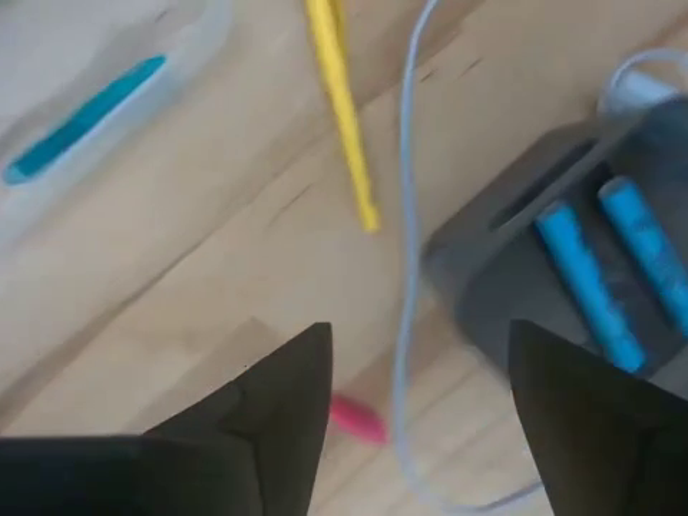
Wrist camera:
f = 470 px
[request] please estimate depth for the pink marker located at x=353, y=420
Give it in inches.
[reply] Close to 10.5 inches.
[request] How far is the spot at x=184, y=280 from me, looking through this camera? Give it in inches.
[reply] Maybe 9.6 inches.
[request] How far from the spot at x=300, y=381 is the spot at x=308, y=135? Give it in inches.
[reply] It comes to 7.0 inches.
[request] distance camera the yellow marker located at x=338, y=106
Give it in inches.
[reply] The yellow marker located at x=338, y=106 sits about 9.0 inches away.
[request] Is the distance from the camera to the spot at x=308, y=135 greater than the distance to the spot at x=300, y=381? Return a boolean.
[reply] True
